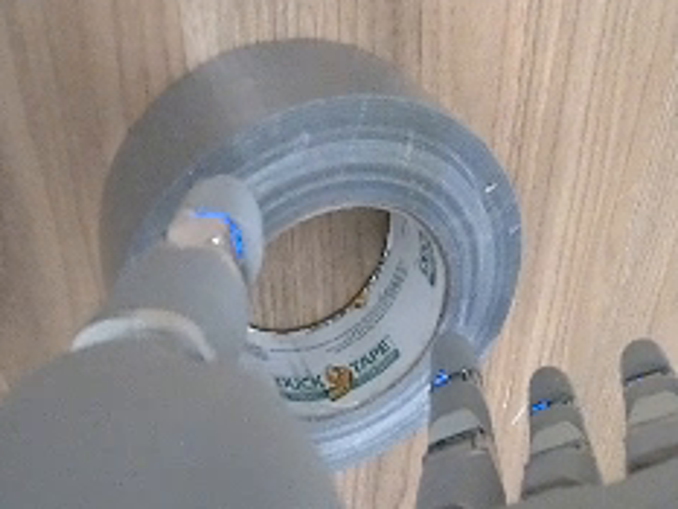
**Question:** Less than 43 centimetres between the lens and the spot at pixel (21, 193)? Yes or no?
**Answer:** yes

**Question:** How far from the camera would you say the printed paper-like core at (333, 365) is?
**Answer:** 25.3 centimetres

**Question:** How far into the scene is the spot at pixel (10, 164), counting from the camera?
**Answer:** 20.4 centimetres

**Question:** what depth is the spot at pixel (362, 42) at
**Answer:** 22.2 centimetres

